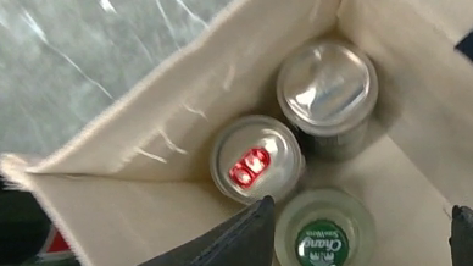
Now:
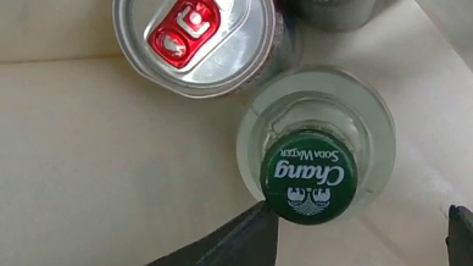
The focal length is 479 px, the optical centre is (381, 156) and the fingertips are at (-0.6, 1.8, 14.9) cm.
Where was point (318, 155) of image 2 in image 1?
[326, 233]
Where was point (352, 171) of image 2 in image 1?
[346, 242]
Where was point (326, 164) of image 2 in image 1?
[331, 238]
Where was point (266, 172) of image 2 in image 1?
[298, 244]
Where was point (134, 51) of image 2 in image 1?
[219, 179]
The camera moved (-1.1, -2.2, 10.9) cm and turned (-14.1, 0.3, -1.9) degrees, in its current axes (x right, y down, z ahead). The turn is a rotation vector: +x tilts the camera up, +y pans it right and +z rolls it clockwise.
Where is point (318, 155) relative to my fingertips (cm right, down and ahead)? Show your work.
In image 1: (326, 233)
Lens distortion: small
Corrected for the turn = (326, 233) rotated by (14.1, -0.3, 1.9) degrees = (323, 113)
Parallax in y = 113 - 155 = -42 px
Pixels from centre = 113 - 156 = -43 px
Depth = (focal length * move down - pixels from centre * move ahead) / parallax = (479 * (-2.2) - (-43) * 10.9) / (-42) = (-1053.8 - (-468.7)) / (-42) = -585.1 / (-42) = 13.9 cm
Right of the camera = (x - centre x) * depth / focal length = (318 - 381) * 13.9 / 479 = -1.8 cm
Down from the camera = (y - centre y) * depth / focal length = (155 - 156) * 13.9 / 479 = 0.0 cm
From the fingertips = (right, down, depth) - fingertips = (-1.8, 0.0, 13.9) - (-0.6, 1.8, 14.9) = (-1.2, -1.8, -1.0) cm
Between the fingers? no
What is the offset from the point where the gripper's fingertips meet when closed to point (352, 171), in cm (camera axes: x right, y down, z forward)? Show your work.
In image 1: (346, 242)
Lens distortion: small
Corrected for the turn = (346, 242) rotated by (14.1, -0.3, 1.9) degrees = (343, 122)
Parallax in y = 122 - 171 = -49 px
Pixels from centre = 122 - 156 = -34 px
Depth = (focal length * move down - pixels from centre * move ahead) / parallax = (479 * (-2.2) - (-34) * 10.9) / (-49) = (-1053.8 - (-370.6)) / (-49) = -683.2 / (-49) = 13.9 cm
Right of the camera = (x - centre x) * depth / focal length = (352 - 381) * 13.9 / 479 = -0.8 cm
Down from the camera = (y - centre y) * depth / focal length = (171 - 156) * 13.9 / 479 = 0.4 cm
From the fingertips = (right, down, depth) - fingertips = (-0.8, 0.4, 13.9) - (-0.6, 1.8, 14.9) = (-0.2, -1.4, -1.0) cm
Between the fingers? maybe
